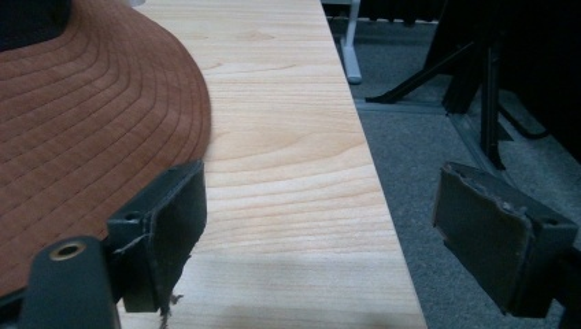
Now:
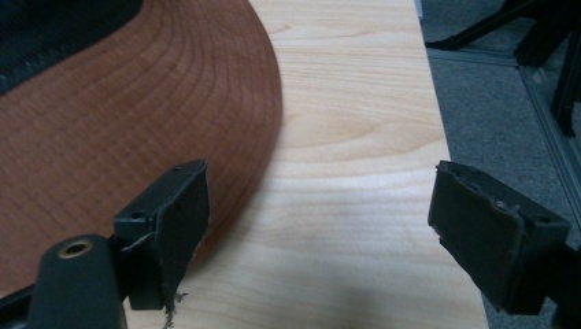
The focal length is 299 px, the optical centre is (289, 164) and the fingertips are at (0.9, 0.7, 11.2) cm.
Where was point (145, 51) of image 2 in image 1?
[58, 66]
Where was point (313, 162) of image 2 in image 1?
[239, 171]
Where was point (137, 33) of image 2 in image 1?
[52, 51]
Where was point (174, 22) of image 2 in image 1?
[100, 52]
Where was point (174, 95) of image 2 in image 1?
[86, 103]
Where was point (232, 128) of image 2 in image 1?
[153, 139]
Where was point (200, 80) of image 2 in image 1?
[120, 96]
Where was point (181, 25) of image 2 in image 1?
[108, 57]
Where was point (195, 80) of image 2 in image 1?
[114, 95]
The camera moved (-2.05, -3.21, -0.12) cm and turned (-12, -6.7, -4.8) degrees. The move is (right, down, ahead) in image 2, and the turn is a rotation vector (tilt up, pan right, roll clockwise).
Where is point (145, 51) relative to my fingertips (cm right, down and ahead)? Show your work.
Same point in image 1: (58, 66)
Lens distortion: small
With the camera's turn undone = (58, 66) rotated by (12, 6.7, 4.8) degrees = (102, -17)
Shift in y = -17 - 51 = -68 px
Pixels from centre = -17 - 164 = -181 px
Depth = (focal length · move down - pixels from centre · move ahead) / shift = (299 · (-3.21) - (-181) · (-0.12)) / (-68) = (-959.79 - 21.72) / (-68) = -981.51 / (-68) = 14.4 cm
Right of the camera = (x - centre x) · depth / focal length = (145 - 289) · 14.4 / 299 = -6.9 cm
Down from the camera = (y - centre y) · depth / focal length = (51 - 164) · 14.4 / 299 = -5.4 cm
From the fingertips = (right, down, depth) - fingertips = (-6.9, -5.4, 14.4) - (0.9, 0.7, 11.2) = (-7.8, -6.1, 3.2) cm
Would the fingertips close on that exact spot? no
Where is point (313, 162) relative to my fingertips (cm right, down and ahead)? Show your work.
Same point in image 1: (239, 171)
Lens distortion: small
With the camera's turn undone = (239, 171) rotated by (12, 6.7, 4.8) degrees = (276, 105)
Shift in y = 105 - 162 = -57 px
Pixels from centre = 105 - 164 = -59 px
Depth = (focal length · move down - pixels from centre · move ahead) / shift = (299 · (-3.21) - (-59) · (-0.12)) / (-57) = (-959.79 - 7.08) / (-57) = -966.87 / (-57) = 17.0 cm
Right of the camera = (x - centre x) · depth / focal length = (313 - 289) · 17.0 / 299 = 1.4 cm
Down from the camera = (y - centre y) · depth / focal length = (162 - 164) · 17.0 / 299 = -0.1 cm
From the fingertips = (right, down, depth) - fingertips = (1.4, -0.1, 17.0) - (0.9, 0.7, 11.2) = (0.5, -0.8, 5.8) cm
Would the fingertips close on that exact spot? no
